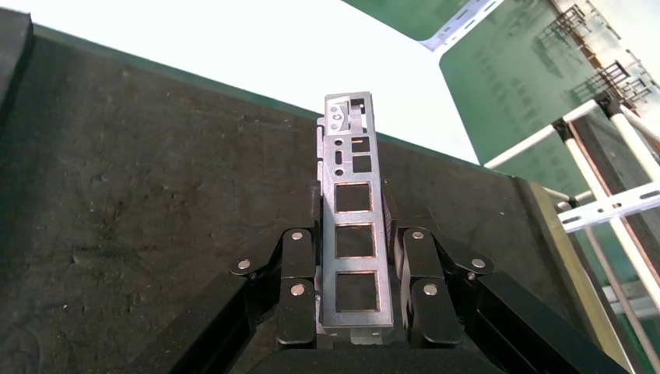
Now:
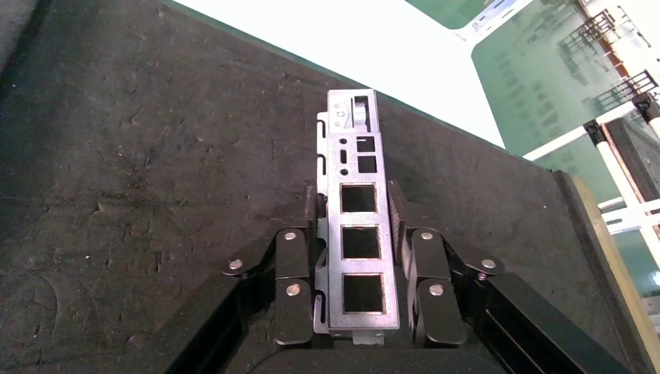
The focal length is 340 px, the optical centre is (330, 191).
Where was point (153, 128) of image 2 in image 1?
[121, 182]
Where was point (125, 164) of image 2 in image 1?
[97, 218]
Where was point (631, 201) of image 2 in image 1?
[600, 194]
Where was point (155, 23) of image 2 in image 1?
[120, 83]
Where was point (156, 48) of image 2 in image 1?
[121, 107]
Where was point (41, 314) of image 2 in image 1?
[26, 361]
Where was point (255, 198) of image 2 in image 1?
[218, 236]
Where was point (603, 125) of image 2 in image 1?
[570, 122]
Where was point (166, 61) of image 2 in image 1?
[131, 118]
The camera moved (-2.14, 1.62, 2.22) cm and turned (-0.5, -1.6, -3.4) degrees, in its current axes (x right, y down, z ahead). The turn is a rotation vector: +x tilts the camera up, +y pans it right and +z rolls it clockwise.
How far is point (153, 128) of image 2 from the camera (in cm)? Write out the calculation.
Same point in image 1: (121, 182)
Lens distortion: small
With the camera's turn undone = (121, 182) rotated by (0.5, 1.6, 3.4) degrees = (135, 167)
Disparity in y = 167 - 128 = 39 px
Pixels from centre = 167 - 191 = -24 px
Depth = (focal length * move down - pixels from centre * move ahead) / disparity = (340 * 1.62 - (-24) * 2.22) / 39 = (550.8 - (-53.28)) / 39 = 604.08 / 39 = 15.5 cm
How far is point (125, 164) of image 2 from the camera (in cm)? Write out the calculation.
Same point in image 1: (97, 218)
Lens distortion: small
With the camera's turn undone = (97, 218) rotated by (0.5, 1.6, 3.4) degrees = (110, 201)
Disparity in y = 201 - 164 = 37 px
Pixels from centre = 201 - 191 = 10 px
Depth = (focal length * move down - pixels from centre * move ahead) / disparity = (340 * 1.62 - 10 * 2.22) / 37 = (550.8 - 22.2) / 37 = 528.6 / 37 = 14.3 cm
